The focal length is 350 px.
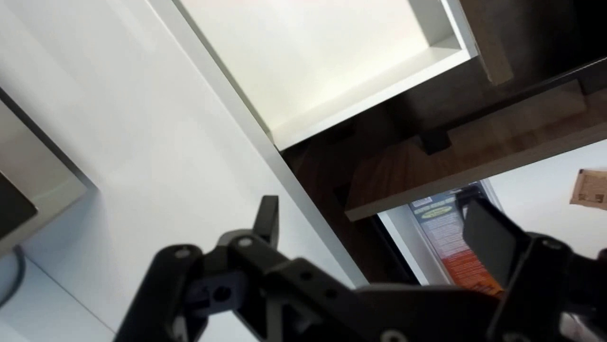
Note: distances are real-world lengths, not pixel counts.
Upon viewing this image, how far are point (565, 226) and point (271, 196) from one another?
21.37 inches

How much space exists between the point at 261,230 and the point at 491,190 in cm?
48.4

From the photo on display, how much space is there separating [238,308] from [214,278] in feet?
0.046

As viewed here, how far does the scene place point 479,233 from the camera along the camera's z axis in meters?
0.149

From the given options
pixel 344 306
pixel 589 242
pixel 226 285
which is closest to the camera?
pixel 344 306

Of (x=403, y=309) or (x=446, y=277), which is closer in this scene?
(x=403, y=309)

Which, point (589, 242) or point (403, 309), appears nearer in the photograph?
point (403, 309)

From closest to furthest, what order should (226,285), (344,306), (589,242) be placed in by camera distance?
(344,306)
(226,285)
(589,242)

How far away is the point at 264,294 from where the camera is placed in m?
0.098

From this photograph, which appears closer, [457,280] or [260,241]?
[260,241]

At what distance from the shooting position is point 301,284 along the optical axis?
8.8 centimetres

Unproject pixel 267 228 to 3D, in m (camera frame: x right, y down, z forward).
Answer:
(-0.014, 0.021, 0.129)

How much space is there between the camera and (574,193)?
48.6cm

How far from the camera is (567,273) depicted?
3.76 inches

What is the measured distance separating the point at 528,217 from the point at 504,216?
0.467m

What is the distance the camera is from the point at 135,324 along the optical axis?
80 millimetres

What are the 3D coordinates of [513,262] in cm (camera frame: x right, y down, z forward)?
(7.4, 3.2, 12.4)

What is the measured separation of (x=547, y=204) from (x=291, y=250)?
1.231ft

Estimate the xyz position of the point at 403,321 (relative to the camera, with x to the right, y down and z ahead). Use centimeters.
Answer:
(2.2, 3.3, 7.8)

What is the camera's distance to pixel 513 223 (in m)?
0.131

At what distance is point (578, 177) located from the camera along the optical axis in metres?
0.474

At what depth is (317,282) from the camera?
3.48 inches

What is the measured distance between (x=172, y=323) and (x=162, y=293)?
0.011m
